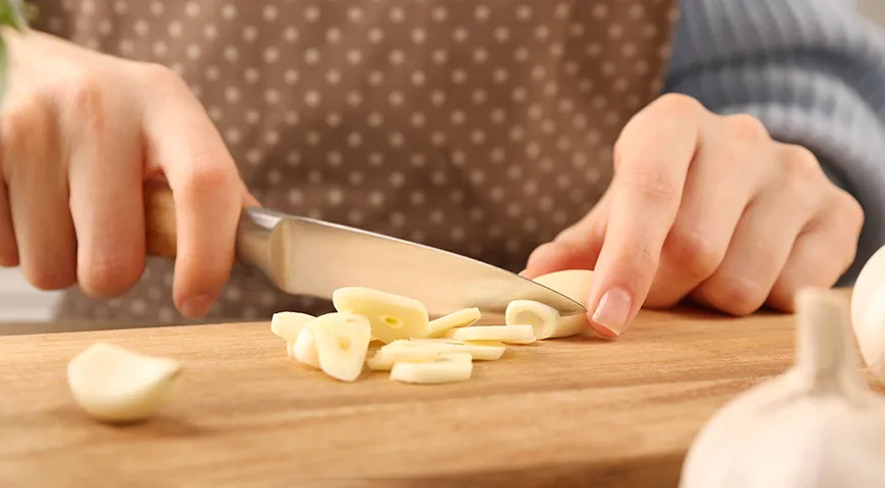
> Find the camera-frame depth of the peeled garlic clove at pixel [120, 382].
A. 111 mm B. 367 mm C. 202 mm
B
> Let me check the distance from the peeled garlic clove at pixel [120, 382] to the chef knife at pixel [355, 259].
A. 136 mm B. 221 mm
A
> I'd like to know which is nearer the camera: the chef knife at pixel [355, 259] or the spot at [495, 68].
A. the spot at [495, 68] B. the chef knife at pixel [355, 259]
B
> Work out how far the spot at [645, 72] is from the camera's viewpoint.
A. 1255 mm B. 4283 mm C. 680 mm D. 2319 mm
C
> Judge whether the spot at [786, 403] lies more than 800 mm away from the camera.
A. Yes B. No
B
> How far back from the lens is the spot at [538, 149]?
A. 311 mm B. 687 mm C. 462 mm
B
